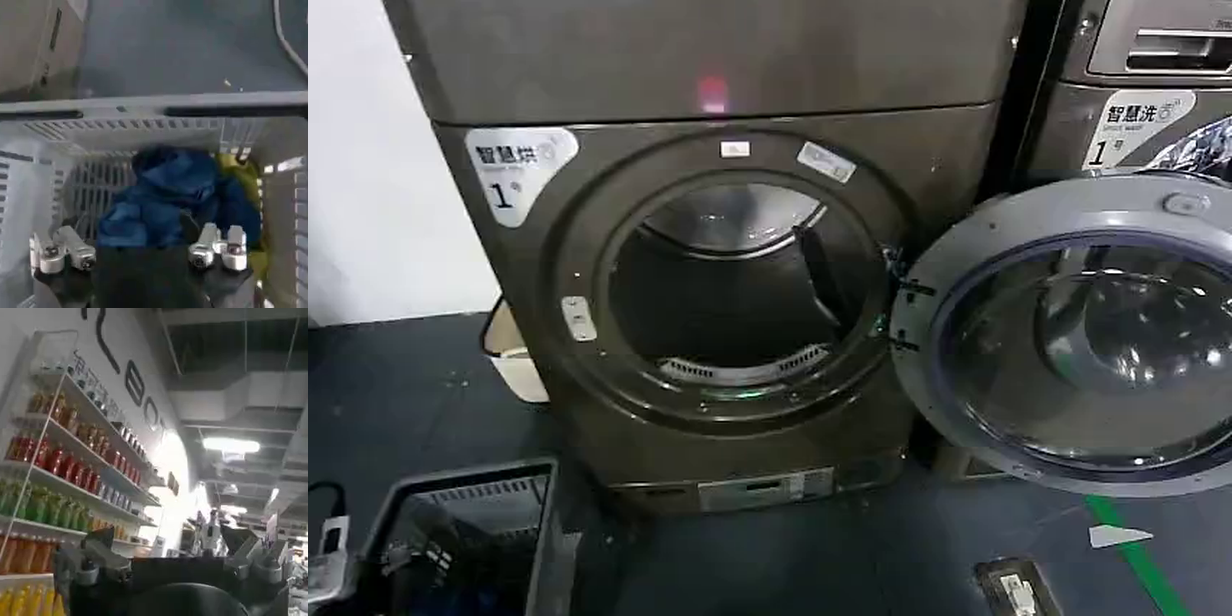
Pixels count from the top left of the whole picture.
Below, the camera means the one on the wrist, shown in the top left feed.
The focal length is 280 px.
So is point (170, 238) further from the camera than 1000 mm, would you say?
no
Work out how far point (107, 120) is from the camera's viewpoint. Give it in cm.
39.8 cm
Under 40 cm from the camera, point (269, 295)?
no
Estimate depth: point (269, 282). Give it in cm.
49.4 cm
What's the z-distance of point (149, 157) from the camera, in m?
0.532 m
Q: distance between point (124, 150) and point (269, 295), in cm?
36.7 cm
